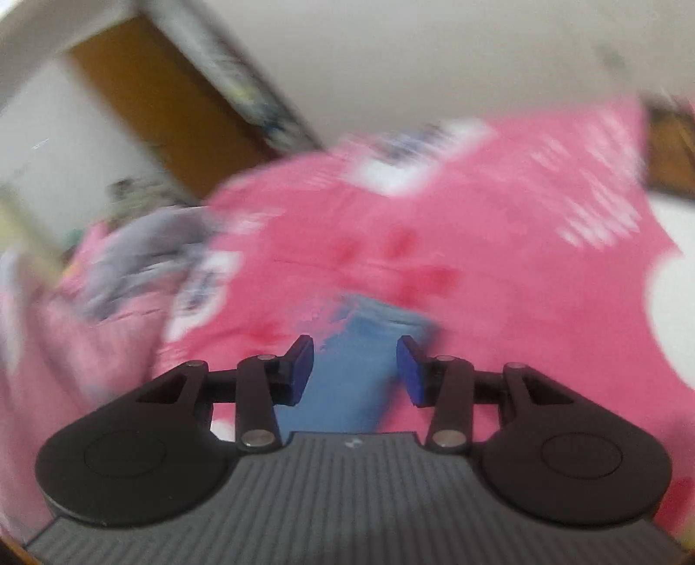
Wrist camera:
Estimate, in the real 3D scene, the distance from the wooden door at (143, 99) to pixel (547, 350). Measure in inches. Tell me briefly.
The distance from the wooden door at (143, 99) to pixel (547, 350) is 96.2 in.
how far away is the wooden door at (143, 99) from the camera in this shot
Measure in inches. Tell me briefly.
The wooden door at (143, 99) appears at a camera distance of 64.2 in.
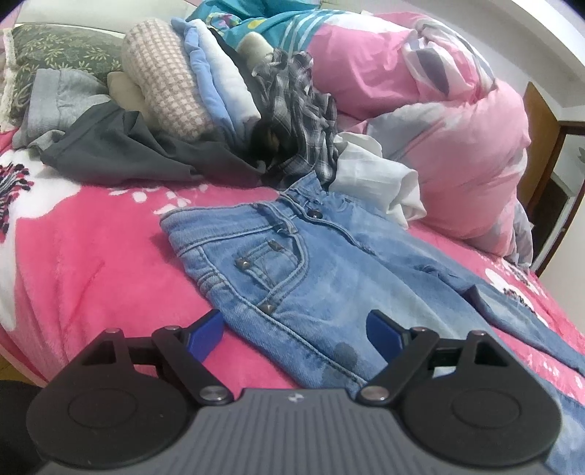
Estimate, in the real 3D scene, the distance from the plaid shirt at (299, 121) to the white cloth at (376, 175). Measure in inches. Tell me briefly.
The distance from the plaid shirt at (299, 121) to the white cloth at (376, 175) is 6.8 in.
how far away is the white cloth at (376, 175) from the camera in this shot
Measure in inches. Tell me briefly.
The white cloth at (376, 175) appears at a camera distance of 18.0 in.
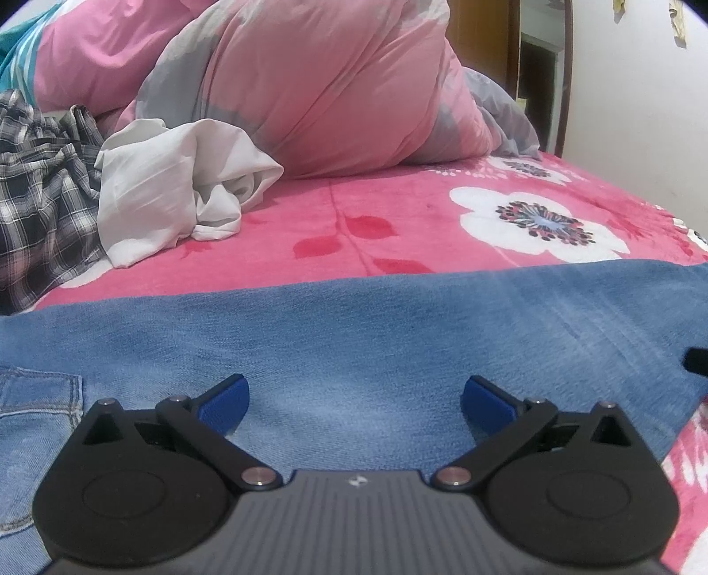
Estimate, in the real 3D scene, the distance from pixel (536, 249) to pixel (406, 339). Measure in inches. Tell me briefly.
The distance from pixel (536, 249) to pixel (406, 339) is 8.3 in.
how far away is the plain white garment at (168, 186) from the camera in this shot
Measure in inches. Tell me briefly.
The plain white garment at (168, 186) appears at a camera distance of 10.4 in.
